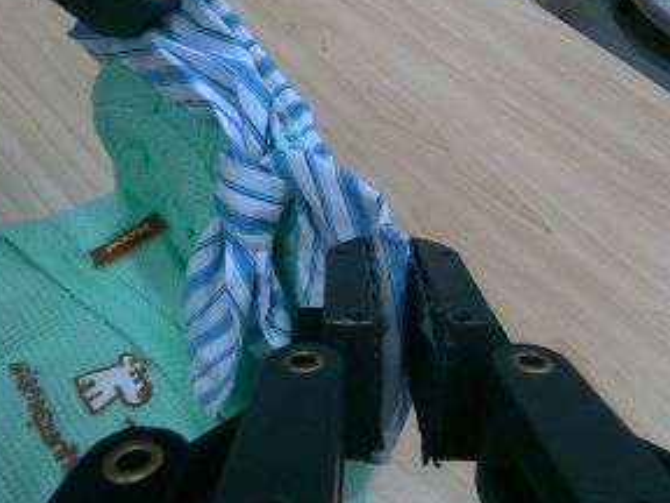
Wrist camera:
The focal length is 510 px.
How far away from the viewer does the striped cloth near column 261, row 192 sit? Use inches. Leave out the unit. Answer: 4
